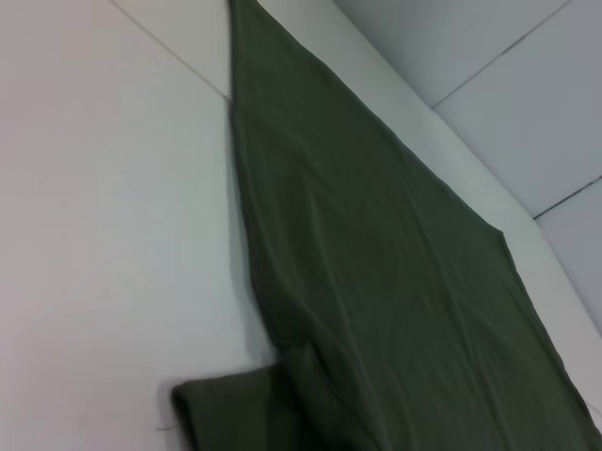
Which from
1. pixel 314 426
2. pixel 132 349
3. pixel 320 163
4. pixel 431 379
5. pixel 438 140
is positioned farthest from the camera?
pixel 438 140

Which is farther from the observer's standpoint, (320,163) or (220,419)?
(320,163)

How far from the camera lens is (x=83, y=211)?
224 mm

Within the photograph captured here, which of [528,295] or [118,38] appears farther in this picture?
[528,295]

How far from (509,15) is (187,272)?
884mm

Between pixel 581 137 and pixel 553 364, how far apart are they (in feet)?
2.10

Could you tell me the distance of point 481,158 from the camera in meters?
1.13

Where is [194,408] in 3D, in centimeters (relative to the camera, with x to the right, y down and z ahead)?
(-3.6, 6.4, 20.6)

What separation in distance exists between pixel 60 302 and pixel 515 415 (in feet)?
1.27

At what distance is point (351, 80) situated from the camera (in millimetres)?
693

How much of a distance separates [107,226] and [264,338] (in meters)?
0.09

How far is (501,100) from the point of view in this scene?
3.449 feet

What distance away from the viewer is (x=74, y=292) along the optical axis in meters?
0.20

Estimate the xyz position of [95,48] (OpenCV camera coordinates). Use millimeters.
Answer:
(-103, -94, 301)

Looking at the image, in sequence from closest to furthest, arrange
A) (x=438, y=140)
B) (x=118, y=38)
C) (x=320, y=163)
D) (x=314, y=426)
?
1. (x=314, y=426)
2. (x=118, y=38)
3. (x=320, y=163)
4. (x=438, y=140)

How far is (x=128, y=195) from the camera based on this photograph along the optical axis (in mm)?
250

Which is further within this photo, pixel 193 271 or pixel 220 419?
pixel 193 271

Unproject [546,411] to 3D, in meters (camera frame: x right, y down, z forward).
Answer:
(0.229, 0.165, 0.525)

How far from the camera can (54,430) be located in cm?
16.4

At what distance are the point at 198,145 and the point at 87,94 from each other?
0.07 metres

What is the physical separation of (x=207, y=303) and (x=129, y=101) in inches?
4.67

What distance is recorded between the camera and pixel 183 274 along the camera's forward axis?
0.25m

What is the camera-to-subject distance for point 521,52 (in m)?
0.99
